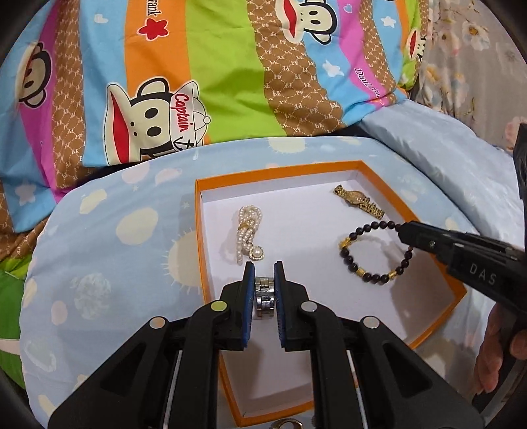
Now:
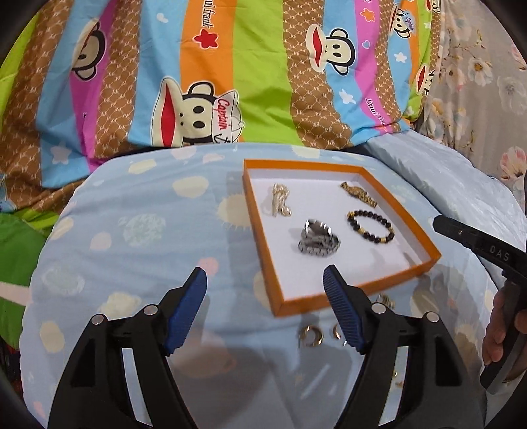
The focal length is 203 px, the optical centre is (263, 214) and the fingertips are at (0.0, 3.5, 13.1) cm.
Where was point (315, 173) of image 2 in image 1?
[297, 178]
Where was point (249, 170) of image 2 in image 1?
[204, 194]
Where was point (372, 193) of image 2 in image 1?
[376, 197]
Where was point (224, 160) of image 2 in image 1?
[180, 177]
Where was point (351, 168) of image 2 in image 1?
[345, 165]
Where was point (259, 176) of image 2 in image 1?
[220, 196]
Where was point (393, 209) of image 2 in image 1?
[401, 217]
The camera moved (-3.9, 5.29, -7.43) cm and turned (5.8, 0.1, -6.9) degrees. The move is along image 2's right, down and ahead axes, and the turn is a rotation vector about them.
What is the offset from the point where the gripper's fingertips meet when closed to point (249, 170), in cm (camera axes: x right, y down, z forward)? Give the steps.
Match in image 1: (204, 194)
Lens distortion: small
With the camera's turn undone = (204, 194) rotated by (-5.8, -0.1, 6.9) degrees = (206, 208)
Shift in x = 206 - 249 = -43 px
Pixels from centre = 206 - 263 = -57 px
Depth = (focal length * move right - pixels from centre * move ahead) / shift = (203 * (-3.9) - (-57) * (-7.43)) / (-43) = (-791.7 - 423.51) / (-43) = -1215.21 / (-43) = 28.3 cm
Right of the camera = (x - centre x) * depth / focal length = (249 - 263) * 28.3 / 203 = -2.0 cm
Down from the camera = (y - centre y) * depth / focal length = (170 - 214) * 28.3 / 203 = -6.1 cm
Offset = (right, down, depth) - fingertips = (-2.0, -6.1, 28.3) - (0.0, 3.5, 13.1) = (-2.0, -9.6, 15.2) cm
Between the fingers? no
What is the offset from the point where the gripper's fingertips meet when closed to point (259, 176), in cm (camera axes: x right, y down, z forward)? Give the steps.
Match in image 1: (220, 196)
Lens distortion: small
With the camera's turn undone = (220, 196) rotated by (-5.8, -0.1, 6.9) degrees = (221, 212)
Shift in x = 221 - 259 = -38 px
Pixels from centre = 221 - 263 = -42 px
Depth = (focal length * move right - pixels from centre * move ahead) / shift = (203 * (-3.9) - (-42) * (-7.43)) / (-38) = (-791.7 - 312.06) / (-38) = -1103.76 / (-38) = 29.0 cm
Right of the camera = (x - centre x) * depth / focal length = (259 - 263) * 29.0 / 203 = -0.6 cm
Down from the camera = (y - centre y) * depth / focal length = (176 - 214) * 29.0 / 203 = -5.4 cm
Offset = (right, down, depth) - fingertips = (-0.6, -5.4, 29.0) - (0.0, 3.5, 13.1) = (-0.6, -8.9, 15.9) cm
Between the fingers? no
